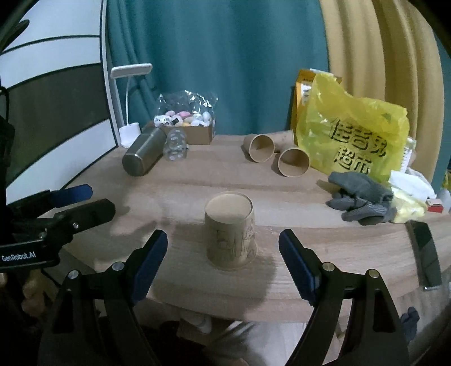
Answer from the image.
> If this picture were projected onto a screen, which side would the yellow plastic bag at (345, 132) be on for the audience in front: left or right?
Options: left | right
right
> Suppose the image is mirrored across its horizontal midline. Is the yellow plastic bag at (345, 132) then left or right of centre?
Options: right | left
right
